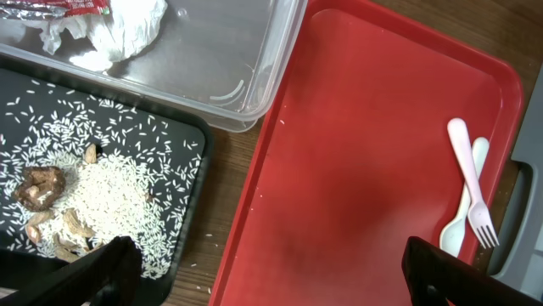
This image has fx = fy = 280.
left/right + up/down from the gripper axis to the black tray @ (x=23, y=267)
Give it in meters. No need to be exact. Move 0.23 m to the left and 0.14 m down.
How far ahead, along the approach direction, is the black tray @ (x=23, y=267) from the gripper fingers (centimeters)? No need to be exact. Close to 11 cm.
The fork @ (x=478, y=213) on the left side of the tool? no
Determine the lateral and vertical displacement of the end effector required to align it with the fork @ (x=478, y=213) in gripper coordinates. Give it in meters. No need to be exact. The alignment correction needed for the fork @ (x=478, y=213) in the gripper's own frame is 0.25 m to the right and 0.14 m down.
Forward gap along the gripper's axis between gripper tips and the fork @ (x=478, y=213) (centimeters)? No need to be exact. 20 cm forward.
